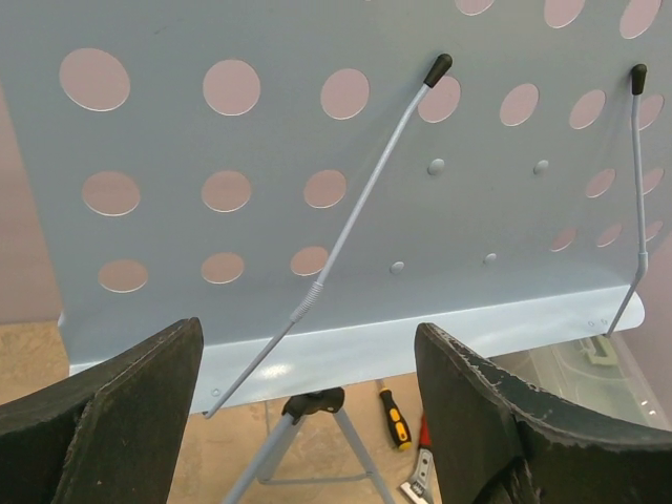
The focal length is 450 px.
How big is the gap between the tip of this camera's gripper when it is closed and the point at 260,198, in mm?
69

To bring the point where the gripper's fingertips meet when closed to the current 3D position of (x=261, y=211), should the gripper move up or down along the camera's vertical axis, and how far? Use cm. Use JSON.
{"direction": "up", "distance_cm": 4.3}

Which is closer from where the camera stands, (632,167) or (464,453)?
(464,453)

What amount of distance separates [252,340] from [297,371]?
3.1cm

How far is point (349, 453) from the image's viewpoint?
0.684 metres

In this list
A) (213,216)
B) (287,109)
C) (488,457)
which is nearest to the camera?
(488,457)

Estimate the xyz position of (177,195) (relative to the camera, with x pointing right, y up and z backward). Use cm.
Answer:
(-6.3, 2.2, -17.9)

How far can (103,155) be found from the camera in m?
0.158

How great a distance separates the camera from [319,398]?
430 millimetres

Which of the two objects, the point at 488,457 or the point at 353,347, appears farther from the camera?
the point at 353,347

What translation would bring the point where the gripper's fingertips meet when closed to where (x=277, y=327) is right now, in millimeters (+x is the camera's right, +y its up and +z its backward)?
(-24, -17, -107)

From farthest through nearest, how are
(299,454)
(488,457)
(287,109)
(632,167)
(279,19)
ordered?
1. (299,454)
2. (632,167)
3. (287,109)
4. (279,19)
5. (488,457)

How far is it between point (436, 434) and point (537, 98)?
0.530 feet

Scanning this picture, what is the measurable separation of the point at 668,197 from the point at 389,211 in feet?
0.687

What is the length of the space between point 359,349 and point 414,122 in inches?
5.43

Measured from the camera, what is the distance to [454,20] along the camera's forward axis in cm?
16.8

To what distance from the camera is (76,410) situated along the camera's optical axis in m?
0.075

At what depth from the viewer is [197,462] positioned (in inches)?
23.97

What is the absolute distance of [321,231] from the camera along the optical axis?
0.712ft

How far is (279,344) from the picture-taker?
25.8 centimetres

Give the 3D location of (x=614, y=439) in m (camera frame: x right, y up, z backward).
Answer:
(0.034, -0.023, -0.055)

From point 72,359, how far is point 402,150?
0.186 metres

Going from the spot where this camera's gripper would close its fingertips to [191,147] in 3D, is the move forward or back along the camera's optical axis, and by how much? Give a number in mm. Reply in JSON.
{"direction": "forward", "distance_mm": 19}

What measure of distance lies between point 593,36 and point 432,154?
8.3 cm

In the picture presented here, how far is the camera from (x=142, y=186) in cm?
17.1

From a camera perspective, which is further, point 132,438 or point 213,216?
point 213,216

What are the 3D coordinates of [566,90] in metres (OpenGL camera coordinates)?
(0.106, 0.074, -0.209)
